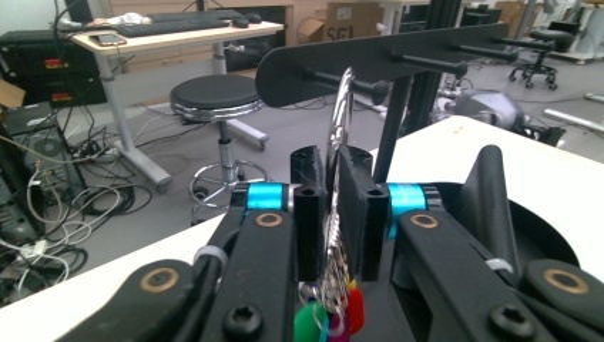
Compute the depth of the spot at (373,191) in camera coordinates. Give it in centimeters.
8.3 centimeters
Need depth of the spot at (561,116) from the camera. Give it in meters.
2.151 meters
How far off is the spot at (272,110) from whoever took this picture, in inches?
87.0 inches
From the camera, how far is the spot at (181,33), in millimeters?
1211 millimeters
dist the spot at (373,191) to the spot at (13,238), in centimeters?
146.2 centimeters
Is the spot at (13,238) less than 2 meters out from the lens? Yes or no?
Yes
